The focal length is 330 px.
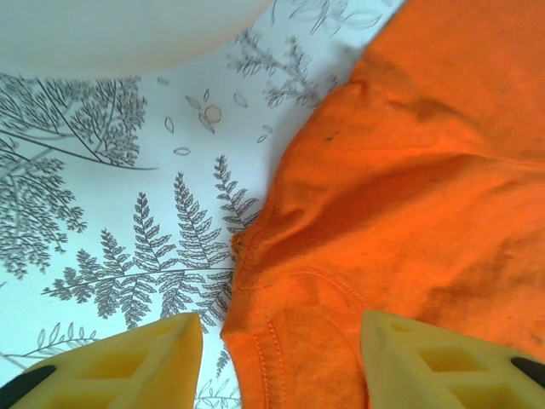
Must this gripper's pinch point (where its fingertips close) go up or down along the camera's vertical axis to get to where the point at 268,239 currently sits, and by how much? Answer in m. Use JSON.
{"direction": "up", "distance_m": 0.019}

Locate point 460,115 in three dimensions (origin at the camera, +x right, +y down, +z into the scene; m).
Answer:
(0.104, -0.050, 0.185)

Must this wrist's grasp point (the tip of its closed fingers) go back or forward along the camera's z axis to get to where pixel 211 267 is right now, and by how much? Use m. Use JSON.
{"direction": "forward", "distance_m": 0.058}

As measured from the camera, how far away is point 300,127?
0.528 ft

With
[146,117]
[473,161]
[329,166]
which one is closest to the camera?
[146,117]

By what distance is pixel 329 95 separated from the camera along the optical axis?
0.15m

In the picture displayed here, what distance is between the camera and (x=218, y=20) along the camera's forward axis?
146 millimetres

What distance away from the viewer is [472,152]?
0.19m

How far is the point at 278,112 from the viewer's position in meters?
0.16

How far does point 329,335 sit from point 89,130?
0.15 metres

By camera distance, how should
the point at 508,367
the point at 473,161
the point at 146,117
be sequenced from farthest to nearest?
the point at 473,161 → the point at 146,117 → the point at 508,367

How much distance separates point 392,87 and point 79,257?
0.16 meters

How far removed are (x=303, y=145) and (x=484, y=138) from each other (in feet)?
0.38

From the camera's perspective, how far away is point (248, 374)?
15.4 centimetres

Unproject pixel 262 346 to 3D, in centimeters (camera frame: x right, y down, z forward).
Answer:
(-0.6, 6.5, 15.2)

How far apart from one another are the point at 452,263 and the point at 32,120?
0.22 meters

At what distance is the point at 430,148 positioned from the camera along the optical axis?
17.8 centimetres

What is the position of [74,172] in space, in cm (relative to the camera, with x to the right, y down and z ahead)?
(-8.1, -1.3, 13.2)

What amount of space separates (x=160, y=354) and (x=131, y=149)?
0.10m

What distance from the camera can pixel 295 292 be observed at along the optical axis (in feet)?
0.49

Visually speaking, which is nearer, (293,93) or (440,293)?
(293,93)

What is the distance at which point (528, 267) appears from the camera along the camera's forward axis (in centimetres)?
21.0

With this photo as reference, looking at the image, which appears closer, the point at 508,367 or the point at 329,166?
the point at 508,367

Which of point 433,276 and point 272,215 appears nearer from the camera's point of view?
point 272,215

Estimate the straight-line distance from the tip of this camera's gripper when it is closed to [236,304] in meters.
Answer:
0.05

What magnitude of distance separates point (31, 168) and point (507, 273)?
258mm

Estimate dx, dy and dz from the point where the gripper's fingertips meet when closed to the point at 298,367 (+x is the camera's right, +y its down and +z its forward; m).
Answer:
(0.010, 0.047, 0.071)
